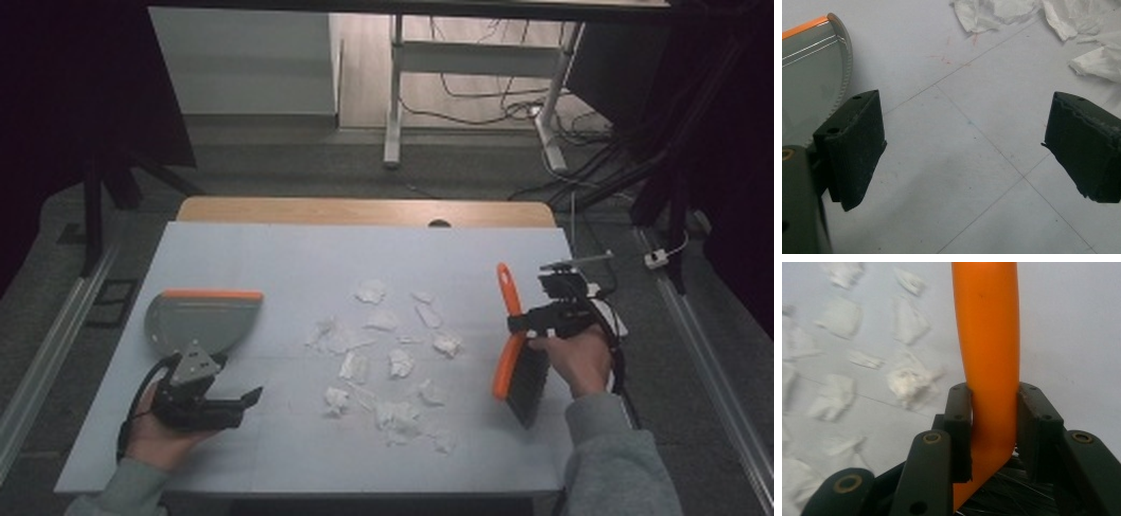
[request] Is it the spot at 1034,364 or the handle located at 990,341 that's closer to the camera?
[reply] Between the spot at 1034,364 and the handle located at 990,341, the one closer to the camera is the handle located at 990,341.
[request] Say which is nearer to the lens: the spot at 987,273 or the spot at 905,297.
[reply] Of the spot at 987,273 and the spot at 905,297, the shallower in depth is the spot at 987,273.
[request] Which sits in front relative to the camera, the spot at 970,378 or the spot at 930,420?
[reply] In this photo, of the spot at 970,378 and the spot at 930,420, the one closer to the camera is the spot at 970,378.
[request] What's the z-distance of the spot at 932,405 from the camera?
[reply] The spot at 932,405 is at a depth of 20.1 cm.
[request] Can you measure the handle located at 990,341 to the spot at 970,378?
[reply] The distance from the handle located at 990,341 to the spot at 970,378 is 1.7 cm.
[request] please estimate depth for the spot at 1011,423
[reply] The spot at 1011,423 lies at roughly 10.0 cm from the camera.
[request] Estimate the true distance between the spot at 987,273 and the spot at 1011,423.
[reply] Taking depth into account, the spot at 987,273 and the spot at 1011,423 are 6.1 cm apart.
